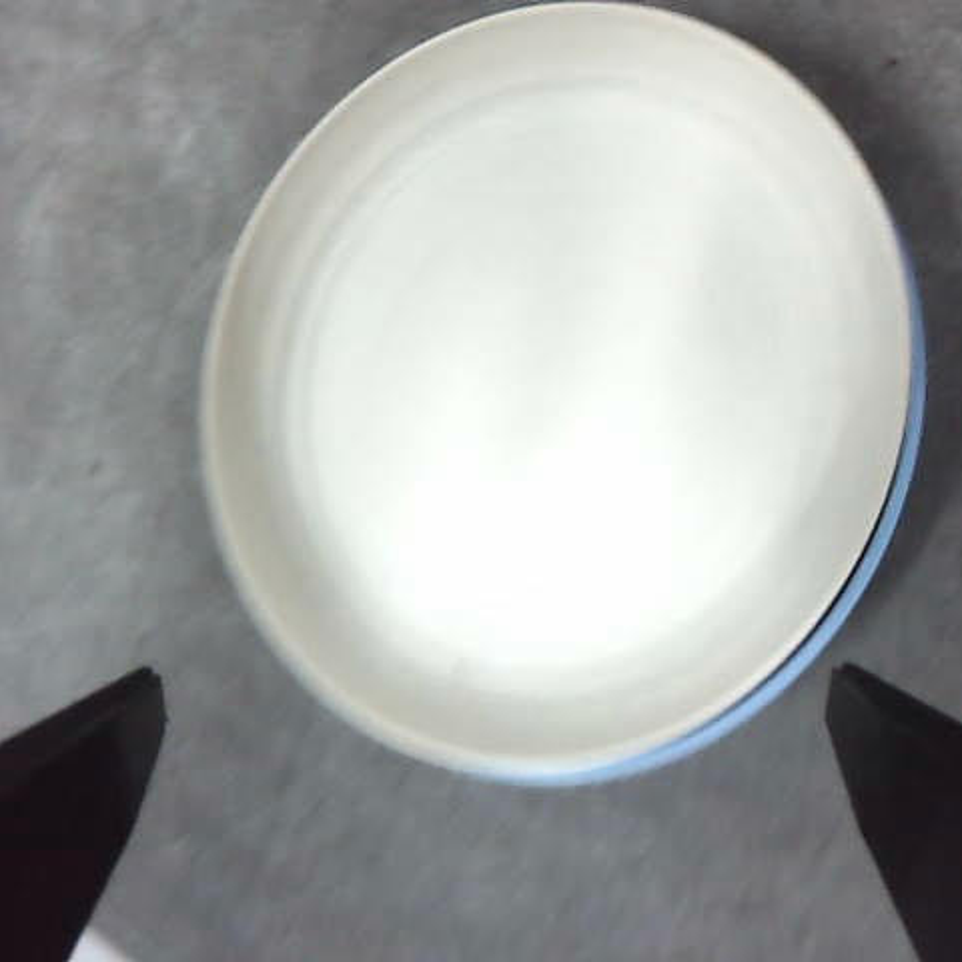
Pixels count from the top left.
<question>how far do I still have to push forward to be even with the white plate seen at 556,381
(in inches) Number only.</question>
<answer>6.1</answer>
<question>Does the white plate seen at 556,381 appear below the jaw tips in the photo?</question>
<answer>no</answer>
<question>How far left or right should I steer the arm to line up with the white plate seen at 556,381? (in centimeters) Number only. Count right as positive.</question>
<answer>1.8</answer>
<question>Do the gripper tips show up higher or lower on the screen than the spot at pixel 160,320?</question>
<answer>lower</answer>
